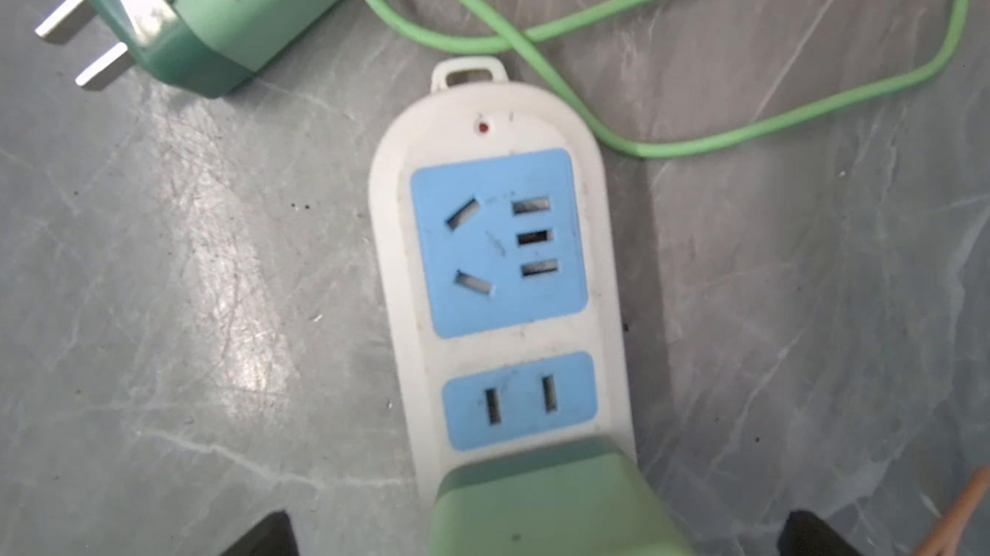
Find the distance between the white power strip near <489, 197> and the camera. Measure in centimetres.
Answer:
10.6 centimetres
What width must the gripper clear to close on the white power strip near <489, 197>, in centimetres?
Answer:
5.1 centimetres
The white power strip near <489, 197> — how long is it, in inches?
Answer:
3.6 inches
